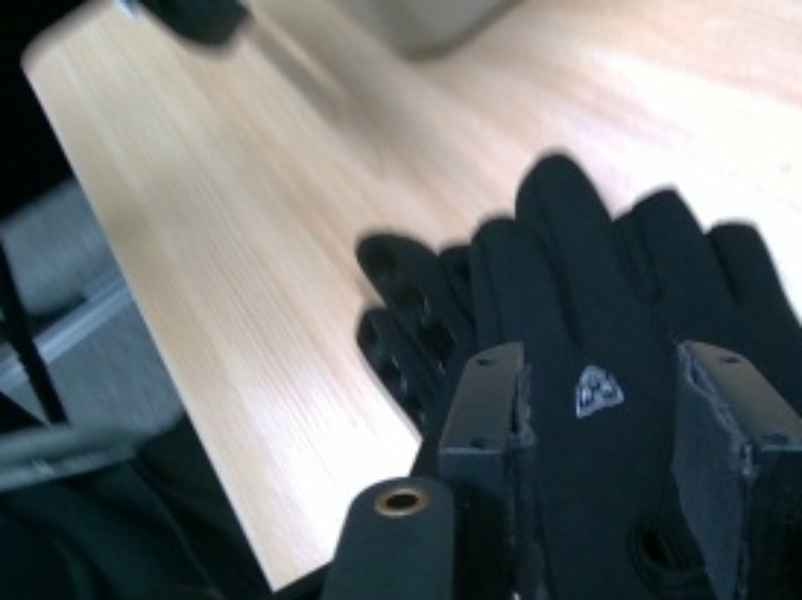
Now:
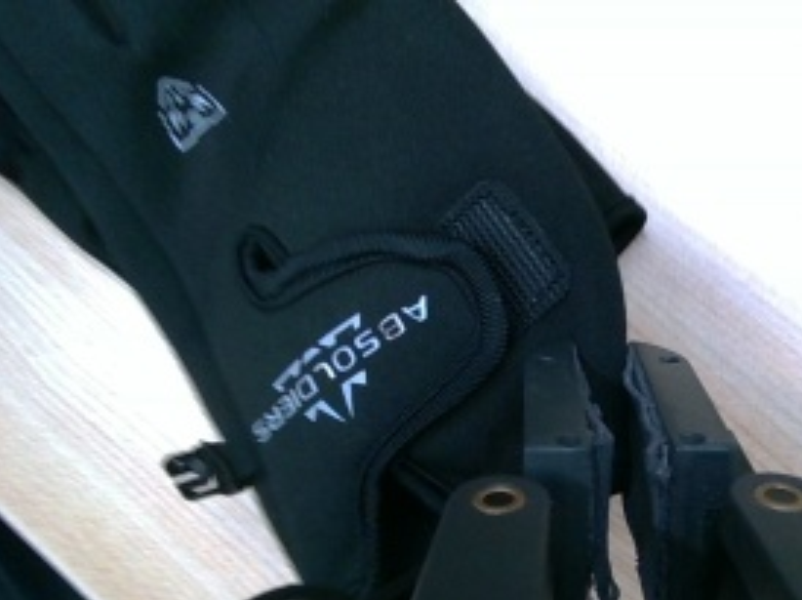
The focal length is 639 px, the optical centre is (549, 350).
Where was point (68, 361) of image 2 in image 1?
hidden
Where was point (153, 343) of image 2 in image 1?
hidden
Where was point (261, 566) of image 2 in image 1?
out of view
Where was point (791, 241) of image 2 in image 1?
out of view
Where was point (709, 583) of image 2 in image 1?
on the gripper
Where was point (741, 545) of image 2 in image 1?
on the gripper
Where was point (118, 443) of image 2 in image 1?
out of view
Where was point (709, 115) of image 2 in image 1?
out of view
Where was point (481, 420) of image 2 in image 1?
out of view
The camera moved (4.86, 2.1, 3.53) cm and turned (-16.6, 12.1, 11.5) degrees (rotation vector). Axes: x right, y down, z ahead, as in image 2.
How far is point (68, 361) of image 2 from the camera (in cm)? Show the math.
Match in image 1: hidden, so can't triangulate
Depth ≈ 16.6 cm
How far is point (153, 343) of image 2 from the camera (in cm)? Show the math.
Match in image 1: hidden, so can't triangulate
Depth ≈ 16.4 cm
